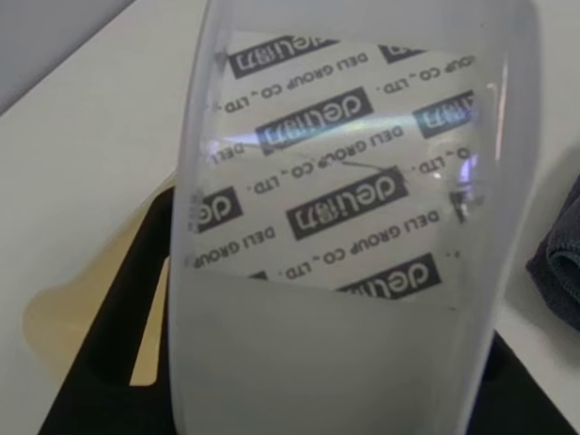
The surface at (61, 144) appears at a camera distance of 37 cm.
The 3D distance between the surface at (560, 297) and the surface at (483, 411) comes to 22 cm.
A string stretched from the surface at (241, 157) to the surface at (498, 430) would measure 5 cm.
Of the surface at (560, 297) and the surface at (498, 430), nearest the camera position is the surface at (498, 430).
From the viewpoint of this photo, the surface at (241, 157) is 7 cm away.
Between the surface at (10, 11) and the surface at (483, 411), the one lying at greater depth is the surface at (10, 11).
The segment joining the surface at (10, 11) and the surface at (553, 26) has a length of 30 cm.
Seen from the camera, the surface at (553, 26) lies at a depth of 35 cm.
